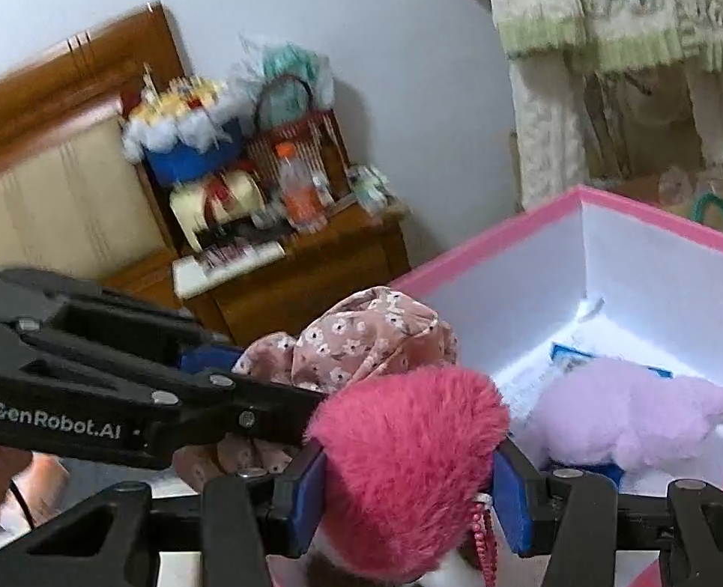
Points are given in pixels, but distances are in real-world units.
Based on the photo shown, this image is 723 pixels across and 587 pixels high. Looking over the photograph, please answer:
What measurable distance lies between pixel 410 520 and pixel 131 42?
123.1 cm

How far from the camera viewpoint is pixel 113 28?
1035 mm

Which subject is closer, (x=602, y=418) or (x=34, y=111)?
(x=602, y=418)

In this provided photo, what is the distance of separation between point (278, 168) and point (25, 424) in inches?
38.43

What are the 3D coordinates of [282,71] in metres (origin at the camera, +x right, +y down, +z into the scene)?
(-0.171, -0.464, 1.098)

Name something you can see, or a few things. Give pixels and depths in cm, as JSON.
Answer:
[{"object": "fuzzy hot-pink plush", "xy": [407, 444], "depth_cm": 12.4}, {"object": "lilac plush", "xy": [632, 414], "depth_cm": 22.2}]

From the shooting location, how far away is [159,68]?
43.29 inches

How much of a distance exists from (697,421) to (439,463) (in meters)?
0.144

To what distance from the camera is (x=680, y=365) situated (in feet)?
1.064

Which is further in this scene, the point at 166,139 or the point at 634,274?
the point at 166,139

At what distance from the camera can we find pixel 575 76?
0.805 meters

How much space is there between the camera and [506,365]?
37.4cm

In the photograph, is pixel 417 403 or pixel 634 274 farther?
pixel 634 274

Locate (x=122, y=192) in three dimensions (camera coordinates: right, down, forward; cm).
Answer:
(-50.0, -21.5, 108.1)

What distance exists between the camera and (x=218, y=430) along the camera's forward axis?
142mm

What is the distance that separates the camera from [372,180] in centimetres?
113.8

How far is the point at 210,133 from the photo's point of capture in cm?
101.9

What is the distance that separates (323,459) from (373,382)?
0.99 inches
